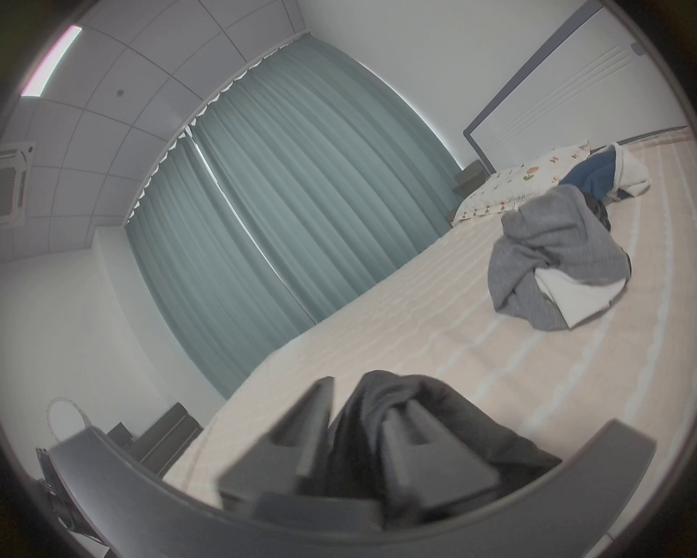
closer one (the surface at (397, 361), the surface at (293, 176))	the surface at (397, 361)
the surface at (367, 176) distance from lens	4.2 feet
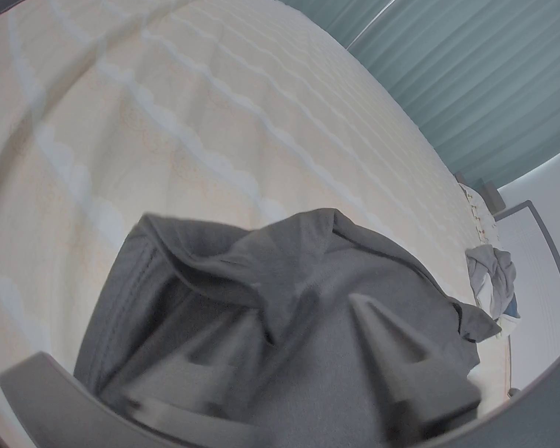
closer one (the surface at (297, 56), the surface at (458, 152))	the surface at (297, 56)
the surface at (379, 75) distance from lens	3.1 feet
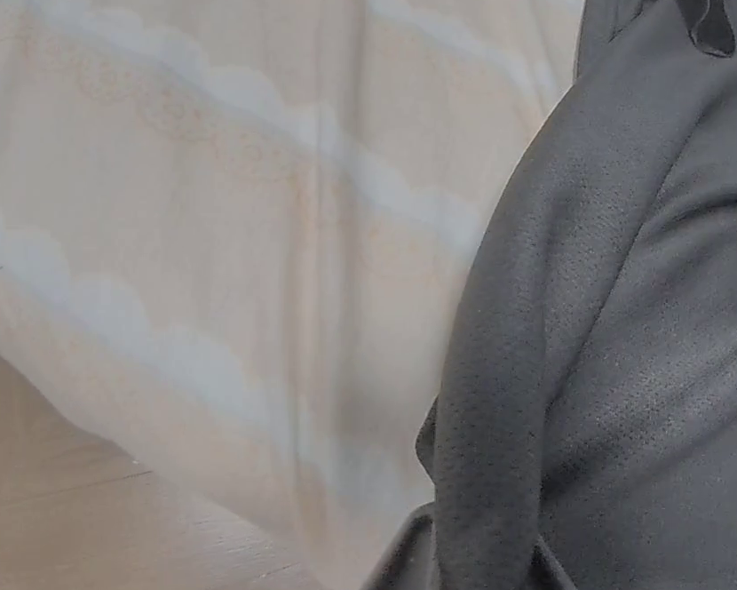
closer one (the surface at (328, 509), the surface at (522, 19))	the surface at (328, 509)
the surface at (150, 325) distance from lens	0.4 feet
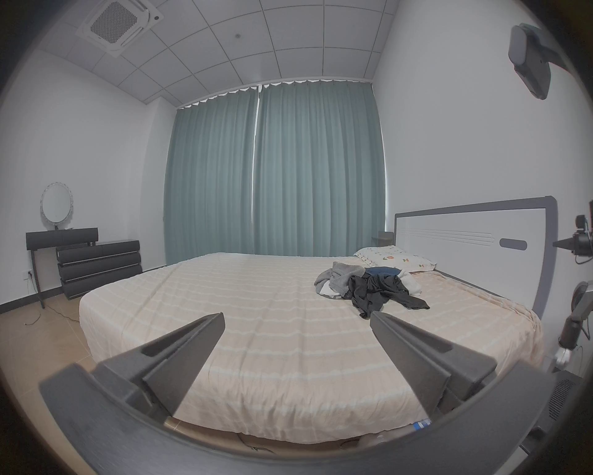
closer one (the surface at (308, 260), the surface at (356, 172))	the surface at (308, 260)
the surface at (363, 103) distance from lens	5.6 feet
